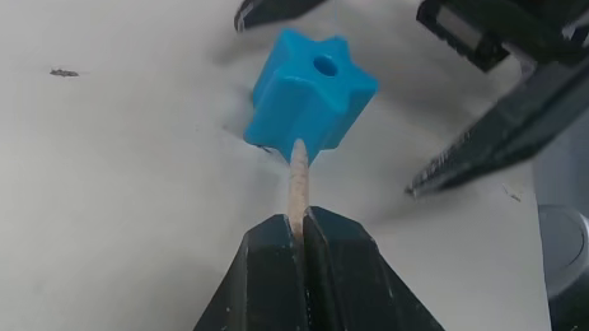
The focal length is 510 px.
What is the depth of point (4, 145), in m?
0.130
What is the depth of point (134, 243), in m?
0.125
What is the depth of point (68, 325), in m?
0.110
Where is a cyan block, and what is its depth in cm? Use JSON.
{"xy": [311, 93], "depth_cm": 14.1}
